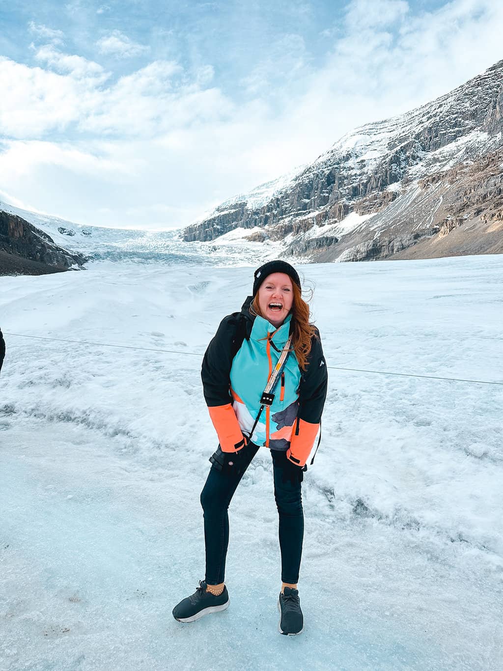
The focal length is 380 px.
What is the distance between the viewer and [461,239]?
209 feet

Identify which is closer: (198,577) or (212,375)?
(212,375)

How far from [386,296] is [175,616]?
10.0m

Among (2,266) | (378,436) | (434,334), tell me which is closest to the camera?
(378,436)

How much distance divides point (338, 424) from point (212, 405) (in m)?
2.35

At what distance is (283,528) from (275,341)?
3.22 feet

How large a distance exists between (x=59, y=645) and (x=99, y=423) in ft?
8.75

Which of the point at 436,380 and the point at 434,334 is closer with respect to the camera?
the point at 436,380

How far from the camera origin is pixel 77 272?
18.7m

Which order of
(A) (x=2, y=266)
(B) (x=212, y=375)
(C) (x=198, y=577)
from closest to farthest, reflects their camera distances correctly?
(B) (x=212, y=375) → (C) (x=198, y=577) → (A) (x=2, y=266)

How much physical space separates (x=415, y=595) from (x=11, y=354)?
650 centimetres

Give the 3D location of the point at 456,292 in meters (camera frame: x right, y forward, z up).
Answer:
(5.44, 10.21, 1.14)

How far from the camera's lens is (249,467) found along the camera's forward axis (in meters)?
3.48

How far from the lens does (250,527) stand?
9.05ft

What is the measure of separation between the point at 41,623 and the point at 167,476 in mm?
1521

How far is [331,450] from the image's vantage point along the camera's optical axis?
355 cm

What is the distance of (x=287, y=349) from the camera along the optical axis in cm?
189

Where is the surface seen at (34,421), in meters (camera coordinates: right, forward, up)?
(-2.52, 4.46, -1.00)

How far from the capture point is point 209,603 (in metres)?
1.99

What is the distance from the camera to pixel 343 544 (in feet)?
8.66

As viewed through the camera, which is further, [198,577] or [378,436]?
[378,436]

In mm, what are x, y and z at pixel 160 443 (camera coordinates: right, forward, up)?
(-921, 3889, -1090)

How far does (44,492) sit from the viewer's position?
3.07 m
